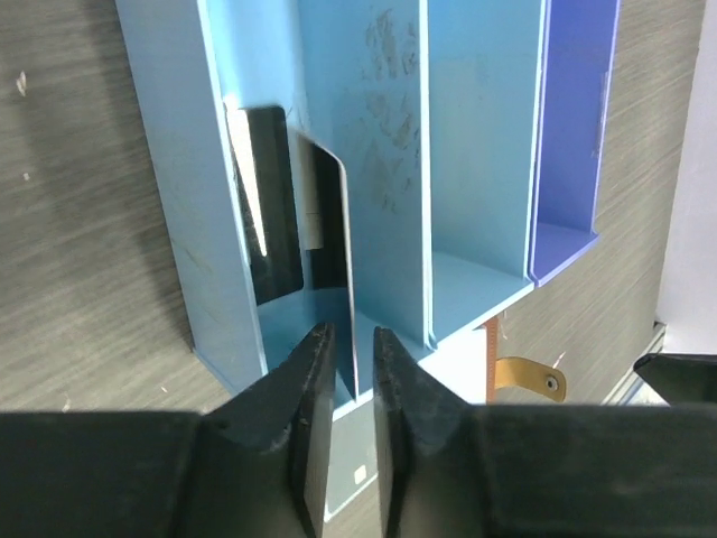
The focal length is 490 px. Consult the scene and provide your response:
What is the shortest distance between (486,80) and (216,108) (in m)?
0.147

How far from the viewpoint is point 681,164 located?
60.2 cm

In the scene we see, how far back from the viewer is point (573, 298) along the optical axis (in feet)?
1.562

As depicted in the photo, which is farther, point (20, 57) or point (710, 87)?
point (710, 87)

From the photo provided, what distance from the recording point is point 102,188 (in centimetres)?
17.0

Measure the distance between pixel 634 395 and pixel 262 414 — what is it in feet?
2.591

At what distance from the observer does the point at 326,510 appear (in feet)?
0.925

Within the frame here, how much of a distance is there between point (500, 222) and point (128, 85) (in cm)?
17.2

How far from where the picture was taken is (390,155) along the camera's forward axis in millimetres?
180

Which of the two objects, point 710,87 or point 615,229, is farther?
point 710,87

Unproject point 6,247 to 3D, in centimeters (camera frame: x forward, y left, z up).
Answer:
(15.6, 11.4, 0.7)

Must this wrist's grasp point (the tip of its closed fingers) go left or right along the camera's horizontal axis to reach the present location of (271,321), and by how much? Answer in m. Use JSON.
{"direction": "left", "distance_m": 0.037}

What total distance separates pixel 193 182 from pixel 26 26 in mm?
68

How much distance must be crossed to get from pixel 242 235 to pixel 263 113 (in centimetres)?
8.4

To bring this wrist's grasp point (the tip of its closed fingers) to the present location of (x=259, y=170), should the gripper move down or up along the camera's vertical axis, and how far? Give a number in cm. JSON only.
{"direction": "up", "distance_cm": 6.0}

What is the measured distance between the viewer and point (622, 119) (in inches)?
17.41

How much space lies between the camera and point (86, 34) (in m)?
0.155

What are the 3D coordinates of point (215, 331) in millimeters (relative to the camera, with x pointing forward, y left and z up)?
(178, 52, -23)

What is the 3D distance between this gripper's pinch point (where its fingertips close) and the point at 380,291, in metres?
0.062

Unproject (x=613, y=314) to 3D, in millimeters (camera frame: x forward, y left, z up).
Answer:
(568, -301, -54)

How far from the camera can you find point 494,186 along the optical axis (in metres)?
0.237

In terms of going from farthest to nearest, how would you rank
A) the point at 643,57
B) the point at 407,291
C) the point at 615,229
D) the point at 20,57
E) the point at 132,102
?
the point at 615,229 > the point at 643,57 > the point at 407,291 > the point at 132,102 > the point at 20,57

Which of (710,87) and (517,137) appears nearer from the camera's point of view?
(517,137)

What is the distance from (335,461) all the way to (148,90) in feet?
0.696

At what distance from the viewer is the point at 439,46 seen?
235 mm

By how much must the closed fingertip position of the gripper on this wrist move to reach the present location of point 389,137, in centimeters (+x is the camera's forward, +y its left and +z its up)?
(2.8, -1.4, 6.7)

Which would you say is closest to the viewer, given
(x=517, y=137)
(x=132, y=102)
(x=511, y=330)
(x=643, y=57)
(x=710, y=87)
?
(x=132, y=102)
